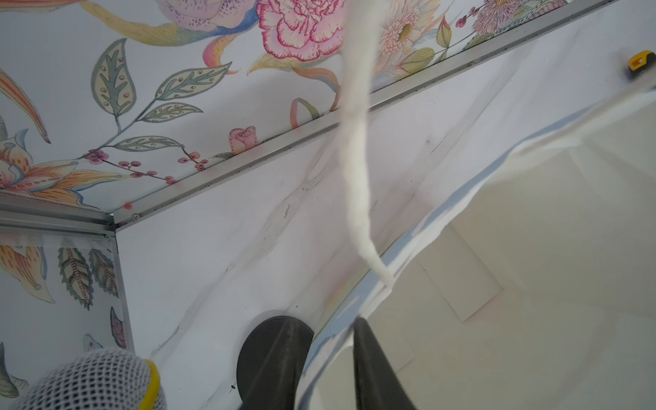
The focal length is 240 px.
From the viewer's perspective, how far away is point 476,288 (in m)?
0.319

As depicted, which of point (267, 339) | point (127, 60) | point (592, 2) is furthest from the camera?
point (592, 2)

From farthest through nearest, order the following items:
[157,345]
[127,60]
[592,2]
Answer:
[592,2] → [157,345] → [127,60]

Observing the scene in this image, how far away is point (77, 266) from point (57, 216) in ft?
0.263

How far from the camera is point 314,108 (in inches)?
15.47

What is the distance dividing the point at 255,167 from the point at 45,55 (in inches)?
9.35

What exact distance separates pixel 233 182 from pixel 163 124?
0.118m

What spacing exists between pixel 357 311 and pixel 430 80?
1.365 ft

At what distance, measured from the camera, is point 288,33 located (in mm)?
267

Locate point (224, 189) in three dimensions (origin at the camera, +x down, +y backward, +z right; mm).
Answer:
(-24, -381, -164)

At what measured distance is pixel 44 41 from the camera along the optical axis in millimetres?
184

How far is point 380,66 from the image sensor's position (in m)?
0.375

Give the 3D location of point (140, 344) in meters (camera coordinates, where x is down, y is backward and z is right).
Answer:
(0.185, -0.347, -0.266)

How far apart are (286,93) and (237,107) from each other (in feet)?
0.233

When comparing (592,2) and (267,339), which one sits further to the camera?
(592,2)

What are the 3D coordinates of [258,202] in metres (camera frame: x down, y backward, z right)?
(-0.004, -0.372, -0.107)

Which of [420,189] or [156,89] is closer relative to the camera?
[156,89]

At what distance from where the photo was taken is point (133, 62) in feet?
0.739

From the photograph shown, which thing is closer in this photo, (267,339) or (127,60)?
(127,60)

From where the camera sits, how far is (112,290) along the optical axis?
40.6cm

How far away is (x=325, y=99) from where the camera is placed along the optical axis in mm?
387

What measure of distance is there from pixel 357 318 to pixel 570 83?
0.500 meters

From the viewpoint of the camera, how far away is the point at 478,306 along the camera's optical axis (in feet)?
1.033
